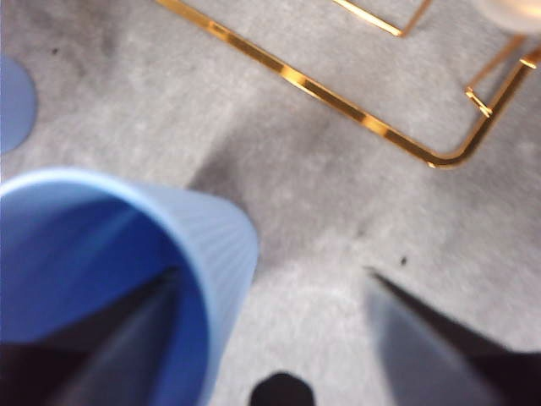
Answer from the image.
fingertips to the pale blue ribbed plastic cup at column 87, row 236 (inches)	3.1
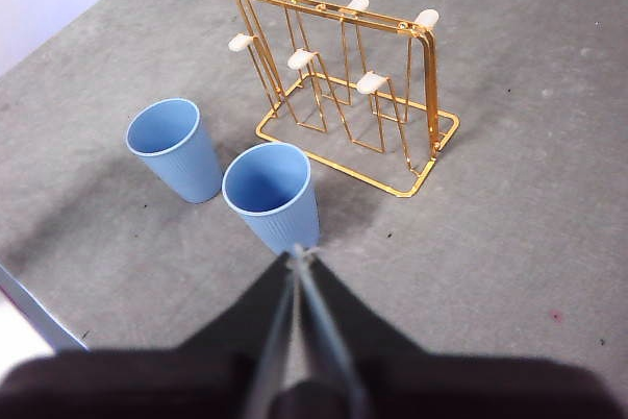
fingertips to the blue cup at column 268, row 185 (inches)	13.9
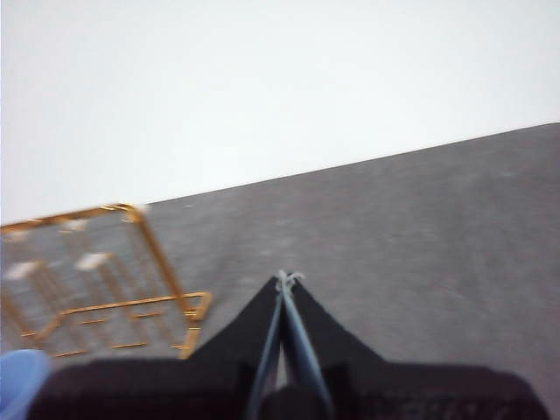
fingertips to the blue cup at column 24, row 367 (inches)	12.7
